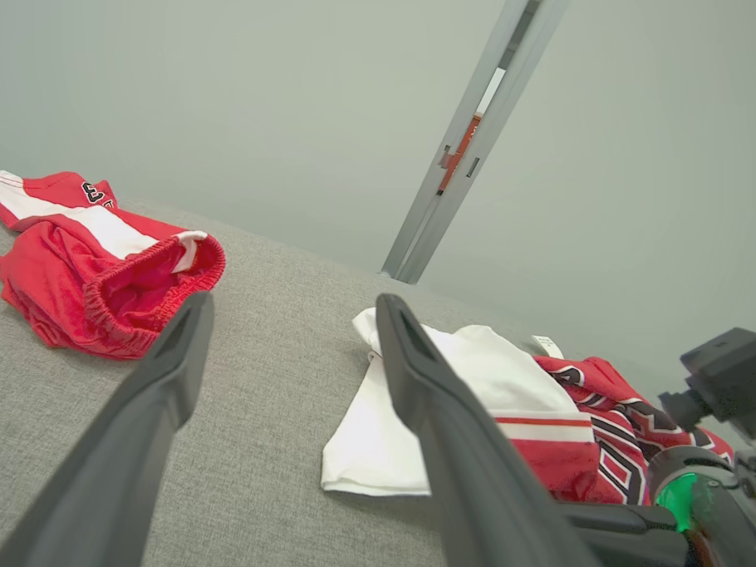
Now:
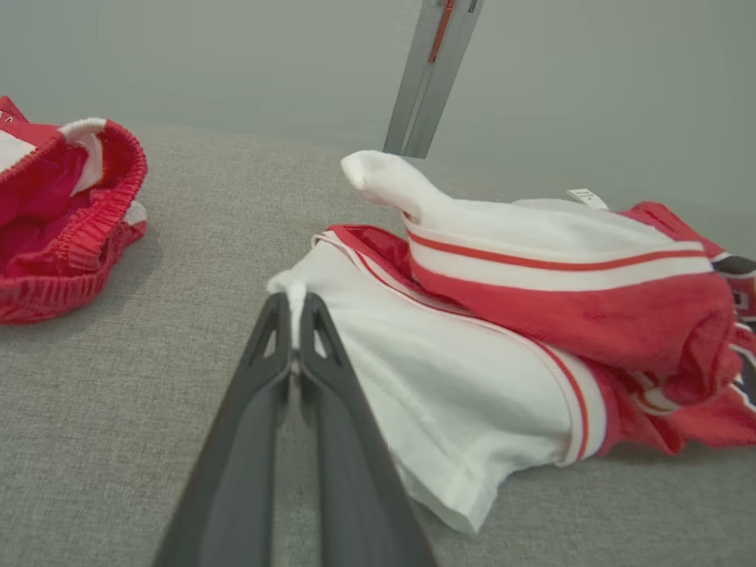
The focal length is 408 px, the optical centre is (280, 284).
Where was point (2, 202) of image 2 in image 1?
[126, 273]
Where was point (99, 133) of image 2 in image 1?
[198, 240]
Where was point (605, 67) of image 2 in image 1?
[572, 236]
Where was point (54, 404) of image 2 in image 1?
hidden
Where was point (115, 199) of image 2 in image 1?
[199, 285]
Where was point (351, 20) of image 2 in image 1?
[372, 164]
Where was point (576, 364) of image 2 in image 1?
hidden
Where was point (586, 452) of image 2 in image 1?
hidden
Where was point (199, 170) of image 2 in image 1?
[243, 266]
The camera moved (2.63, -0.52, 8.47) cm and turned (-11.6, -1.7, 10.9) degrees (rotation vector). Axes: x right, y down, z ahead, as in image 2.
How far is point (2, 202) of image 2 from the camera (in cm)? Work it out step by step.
Same point in image 1: (126, 273)
Lens distortion: small
Corrected for the turn = (126, 273) rotated by (11.6, 1.7, -10.9) degrees = (130, 219)
Shift in x = 130 - 2 = 128 px
Pixels from centre = 130 - 280 = -150 px
Depth = (focal length * move right - pixels from centre * move ahead) / shift = (408 * 2.63 - (-150) * 8.47) / 128 = (1073.04 - (-1270.5)) / 128 = 2343.54 / 128 = 18.3 cm
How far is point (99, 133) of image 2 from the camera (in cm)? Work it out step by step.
Same point in image 1: (198, 240)
Lens distortion: small
Corrected for the turn = (198, 240) rotated by (11.6, 1.7, -10.9) degrees = (192, 170)
Shift in x = 192 - 99 = 93 px
Pixels from centre = 192 - 280 = -88 px
Depth = (focal length * move right - pixels from centre * move ahead) / shift = (408 * 2.63 - (-88) * 8.47) / 93 = (1073.04 - (-745.36)) / 93 = 1818.4 / 93 = 19.6 cm
